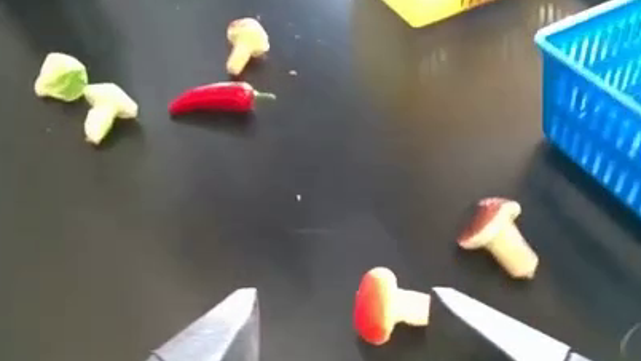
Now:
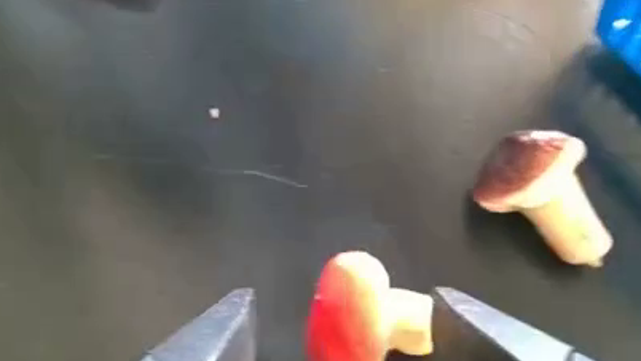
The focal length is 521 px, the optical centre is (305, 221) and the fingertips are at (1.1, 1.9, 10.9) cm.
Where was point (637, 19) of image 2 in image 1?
[560, 127]
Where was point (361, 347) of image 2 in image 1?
[381, 314]
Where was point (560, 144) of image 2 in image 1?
[500, 204]
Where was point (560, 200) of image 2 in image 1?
[502, 238]
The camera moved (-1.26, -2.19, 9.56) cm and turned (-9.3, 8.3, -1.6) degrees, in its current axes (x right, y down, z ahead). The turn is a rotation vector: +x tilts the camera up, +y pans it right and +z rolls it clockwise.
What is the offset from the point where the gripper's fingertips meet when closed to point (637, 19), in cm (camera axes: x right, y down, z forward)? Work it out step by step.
Same point in image 1: (560, 127)
Lens distortion: small
Without the rotation = (560, 127) rotated by (9.3, -8.3, 1.6) degrees = (484, 51)
Shift in x = 484 − 637 = -153 px
Pixels from centre = 484 − 305 = 179 px
Depth = (focal length × move right − pixels from centre × move ahead) ÷ shift = (521 × (-1.26) − 179 × 9.56) ÷ (-153) = (-656.46 − 1711.24) ÷ (-153) = -2367.7 ÷ (-153) = 15.5 cm
Right of the camera ≈ 10.0 cm
Down from the camera ≈ -6.1 cm
Offset = (right, down, depth) − fingertips = (10.0, -6.1, 15.5) − (1.1, 1.9, 10.9) = (8.9, -8.0, 4.6) cm
If I closed now, would that point be between the fingertips? no
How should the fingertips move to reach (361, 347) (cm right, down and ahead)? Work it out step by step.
Same point in image 1: (381, 314)
Lens distortion: small
Without the rotation = (381, 314) rotated by (9.3, -8.3, 1.6) degrees = (303, 229)
Shift in y = 229 − 347 = -118 px
Pixels from centre = 229 − 221 = 8 px
Depth = (focal length × move down − pixels from centre × move ahead) ÷ shift = (521 × (-2.19) − 8 × 9.56) ÷ (-118) = (-1140.99 − 76.48) ÷ (-118) = -1217.47 ÷ (-118) = 10.3 cm
Right of the camera = (x − centre x) × depth ÷ focal length = (361 − 305) × 10.3 ÷ 521 = 1.1 cm
Down from the camera = (y − centre y) × depth ÷ focal length = (347 − 221) × 10.3 ÷ 521 = 2.5 cm
Offset = (right, down, depth) − fingertips = (1.1, 2.5, 10.3) − (1.1, 1.9, 10.9) = (0.0, 0.6, -0.6) cm
If I closed now, would that point be between the fingertips? yes
